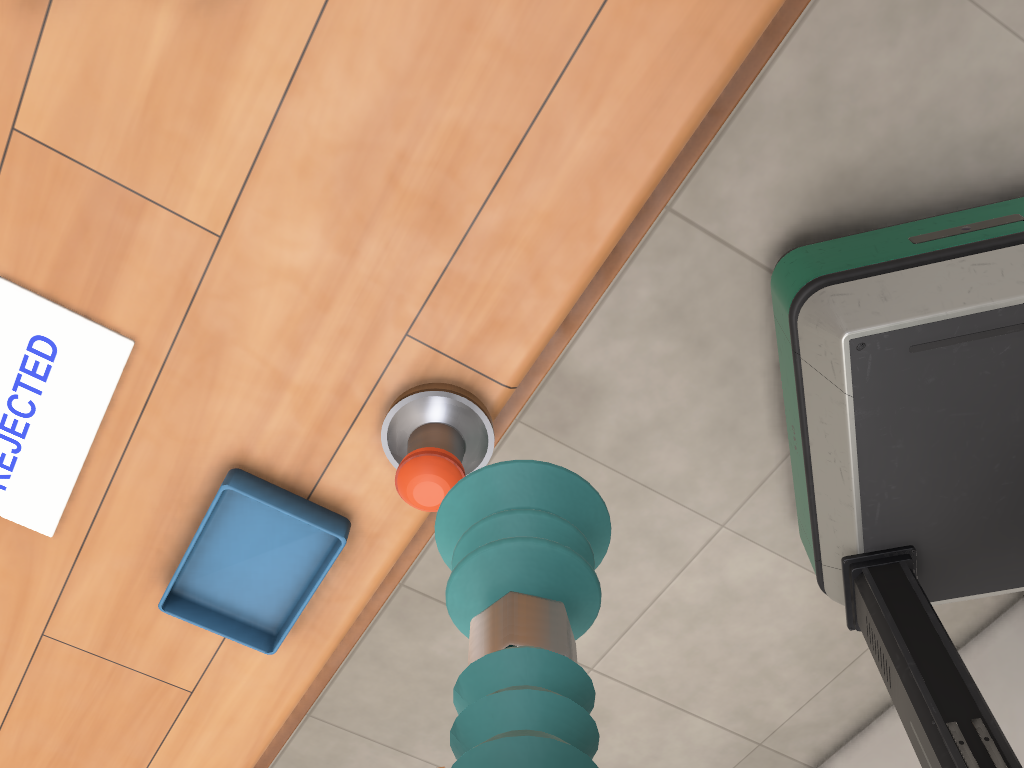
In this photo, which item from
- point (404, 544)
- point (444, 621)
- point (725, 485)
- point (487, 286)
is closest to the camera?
point (487, 286)

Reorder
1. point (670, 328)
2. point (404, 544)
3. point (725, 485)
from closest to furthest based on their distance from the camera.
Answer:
point (404, 544) < point (670, 328) < point (725, 485)

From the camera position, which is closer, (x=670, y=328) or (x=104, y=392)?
(x=104, y=392)

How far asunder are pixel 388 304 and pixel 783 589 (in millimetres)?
1296

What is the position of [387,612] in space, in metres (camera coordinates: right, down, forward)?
(-0.236, 0.433, 1.648)

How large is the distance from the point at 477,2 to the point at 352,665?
4.973 ft

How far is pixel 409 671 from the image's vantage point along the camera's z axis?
1725mm

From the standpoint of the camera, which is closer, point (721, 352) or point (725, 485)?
point (721, 352)

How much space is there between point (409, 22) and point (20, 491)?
1.339ft

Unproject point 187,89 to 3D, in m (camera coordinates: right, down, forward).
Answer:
(-0.171, -0.156, 0.459)

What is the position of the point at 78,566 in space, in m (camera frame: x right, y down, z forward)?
(-0.312, 0.131, 0.626)

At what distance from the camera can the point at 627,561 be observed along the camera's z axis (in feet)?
5.17

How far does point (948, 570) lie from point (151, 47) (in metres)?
1.22

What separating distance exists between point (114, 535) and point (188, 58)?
13.27 inches

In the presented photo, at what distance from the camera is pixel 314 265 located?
0.51 metres

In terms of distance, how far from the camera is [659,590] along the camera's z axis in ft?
5.28

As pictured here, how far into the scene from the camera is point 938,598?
4.176 feet

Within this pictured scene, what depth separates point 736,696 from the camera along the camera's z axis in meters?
1.74

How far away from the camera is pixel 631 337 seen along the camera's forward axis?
53.19 inches

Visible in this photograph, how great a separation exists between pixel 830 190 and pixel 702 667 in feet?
3.14

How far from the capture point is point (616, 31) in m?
0.44

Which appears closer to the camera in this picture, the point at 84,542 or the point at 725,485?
the point at 84,542

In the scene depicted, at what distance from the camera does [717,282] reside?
130.3 centimetres
